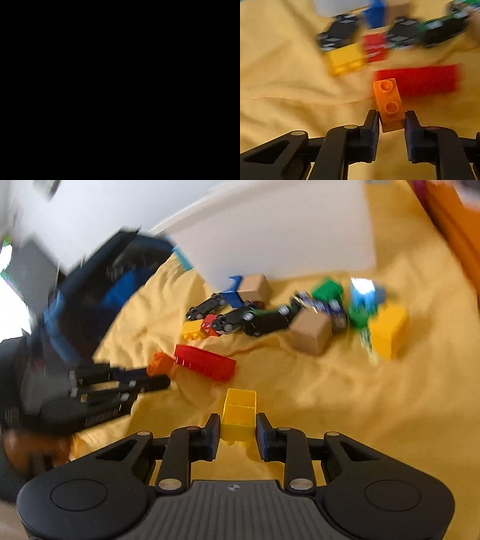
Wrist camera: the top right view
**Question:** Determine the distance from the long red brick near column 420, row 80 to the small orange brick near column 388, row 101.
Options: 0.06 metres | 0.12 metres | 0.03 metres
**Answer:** 0.06 metres

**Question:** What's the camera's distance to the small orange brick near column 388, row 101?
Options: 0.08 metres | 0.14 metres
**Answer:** 0.14 metres

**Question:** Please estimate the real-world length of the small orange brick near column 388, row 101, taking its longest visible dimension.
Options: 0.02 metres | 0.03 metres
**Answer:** 0.03 metres

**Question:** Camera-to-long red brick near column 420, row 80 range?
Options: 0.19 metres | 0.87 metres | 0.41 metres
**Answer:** 0.19 metres

